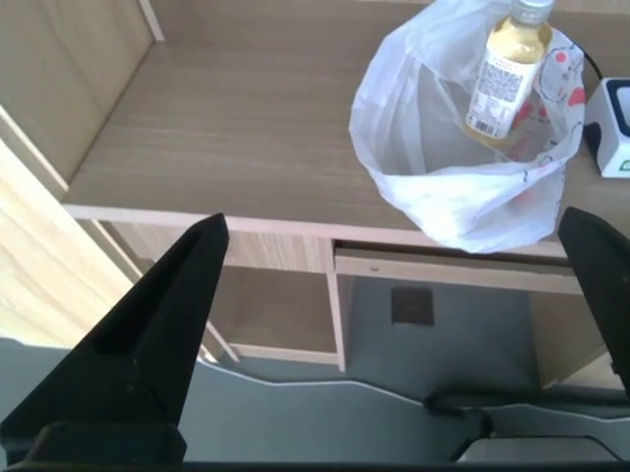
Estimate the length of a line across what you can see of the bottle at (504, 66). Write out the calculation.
True size ≈ 5.6 cm
Edges: (484, 58), (533, 78)
Size in the image = √((533 - 484)² + (78 - 58)²) = 53 px
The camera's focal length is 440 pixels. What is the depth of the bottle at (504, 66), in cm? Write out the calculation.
Depth = focal length · true size / size in the image = 440 · 5.6 / 53 = 46.5 cm
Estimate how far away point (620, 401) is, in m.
1.065
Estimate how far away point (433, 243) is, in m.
0.496
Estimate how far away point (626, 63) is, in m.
0.643
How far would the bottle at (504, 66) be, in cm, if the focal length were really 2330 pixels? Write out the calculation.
Depth = focal length · true size / size in the image = 2330 · 5.6 / 53 = 246.2 cm
